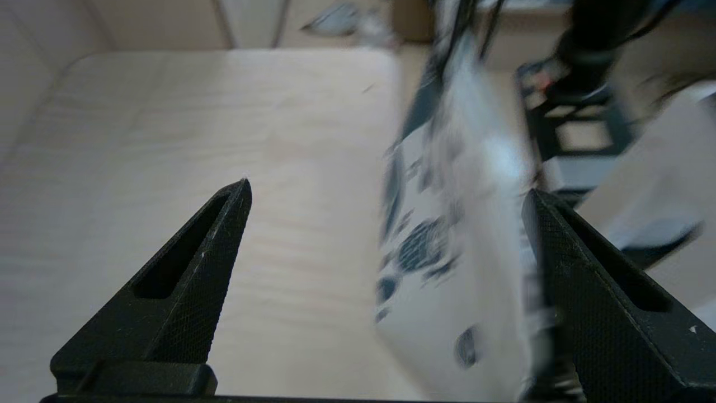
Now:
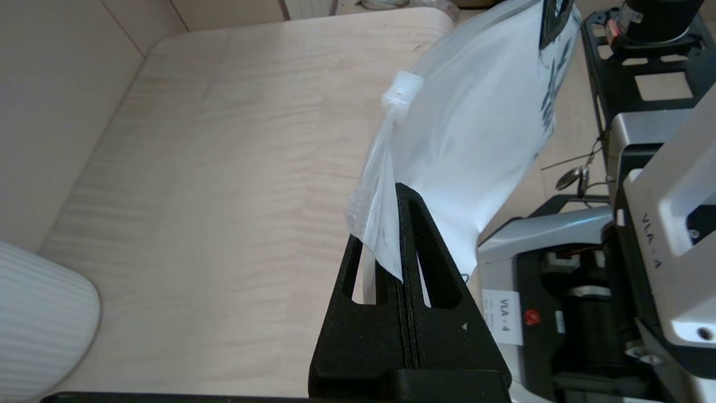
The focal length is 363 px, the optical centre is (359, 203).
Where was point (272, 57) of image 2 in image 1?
[213, 87]
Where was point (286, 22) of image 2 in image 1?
[230, 50]
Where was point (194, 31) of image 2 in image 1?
[124, 51]
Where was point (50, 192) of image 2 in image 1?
out of view
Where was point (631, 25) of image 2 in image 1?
[561, 75]
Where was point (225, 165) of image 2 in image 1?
[153, 208]
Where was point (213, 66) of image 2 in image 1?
[145, 92]
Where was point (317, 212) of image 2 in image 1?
[258, 267]
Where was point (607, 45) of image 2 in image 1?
[540, 92]
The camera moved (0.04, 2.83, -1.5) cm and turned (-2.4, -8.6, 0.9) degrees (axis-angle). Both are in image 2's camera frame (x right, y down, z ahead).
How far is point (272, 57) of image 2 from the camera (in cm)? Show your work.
Match in image 1: (213, 87)
Lens distortion: small
Corrected for the turn = (213, 87) rotated by (2.4, 8.6, -0.9) degrees = (270, 78)
Parallax in y = 78 - 57 = 21 px
Pixels from centre = 78 - 203 = -125 px
Depth = (focal length * move down - pixels from centre * move ahead) / parallax = (363 * 2.83 - (-125) * (-1.5)) / 21 = (1027.29 - 187.5) / 21 = 839.79 / 21 = 40.0 cm
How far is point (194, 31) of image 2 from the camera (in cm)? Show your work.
Match in image 1: (124, 51)
Lens distortion: small
Corrected for the turn = (124, 51) rotated by (2.4, 8.6, -0.9) degrees = (189, 49)
Parallax in y = 49 - 31 = 18 px
Pixels from centre = 49 - 203 = -154 px
Depth = (focal length * move down - pixels from centre * move ahead) / parallax = (363 * 2.83 - (-154) * (-1.5)) / 18 = (1027.29 - 231) / 18 = 796.29 / 18 = 44.2 cm
